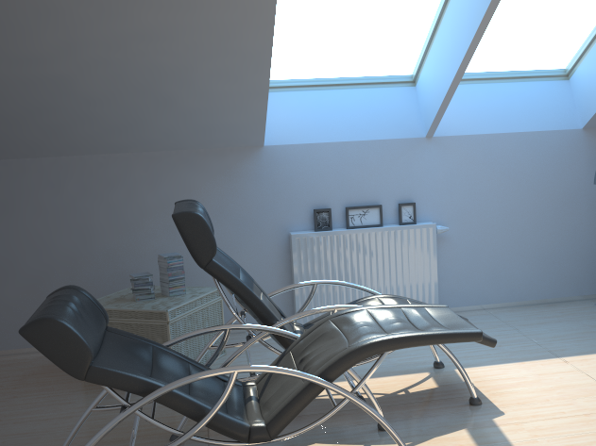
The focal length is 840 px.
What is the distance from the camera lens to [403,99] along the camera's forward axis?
6.99 meters

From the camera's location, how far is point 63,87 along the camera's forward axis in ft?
18.4

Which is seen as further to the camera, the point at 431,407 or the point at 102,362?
the point at 431,407

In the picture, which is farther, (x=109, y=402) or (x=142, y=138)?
(x=142, y=138)

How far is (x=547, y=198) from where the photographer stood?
7.05 meters

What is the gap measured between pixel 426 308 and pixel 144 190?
9.98 feet

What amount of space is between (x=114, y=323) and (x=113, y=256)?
1.06m

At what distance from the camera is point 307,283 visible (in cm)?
539

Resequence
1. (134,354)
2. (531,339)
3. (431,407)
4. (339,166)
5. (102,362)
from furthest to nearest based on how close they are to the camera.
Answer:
(339,166) → (531,339) → (431,407) → (134,354) → (102,362)

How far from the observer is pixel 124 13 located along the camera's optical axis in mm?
4938

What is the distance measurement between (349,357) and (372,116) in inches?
139

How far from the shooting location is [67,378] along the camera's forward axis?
5.93 m

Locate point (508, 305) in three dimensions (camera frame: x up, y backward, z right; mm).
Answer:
(-720, -7122, 1824)

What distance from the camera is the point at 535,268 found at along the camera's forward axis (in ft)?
23.3

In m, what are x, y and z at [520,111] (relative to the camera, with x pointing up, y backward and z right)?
(0.95, -7.03, 1.90)

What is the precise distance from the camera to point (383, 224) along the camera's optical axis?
6.90 metres

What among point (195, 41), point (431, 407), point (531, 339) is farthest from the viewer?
point (531, 339)

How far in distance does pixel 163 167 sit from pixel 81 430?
2.39m

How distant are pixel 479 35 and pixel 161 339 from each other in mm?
2905

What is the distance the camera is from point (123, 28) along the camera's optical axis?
5.07 meters

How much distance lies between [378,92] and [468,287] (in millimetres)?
1817

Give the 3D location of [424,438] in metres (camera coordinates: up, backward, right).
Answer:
(-1.15, -4.36, 0.67)

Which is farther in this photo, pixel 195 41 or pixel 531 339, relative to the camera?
pixel 531 339
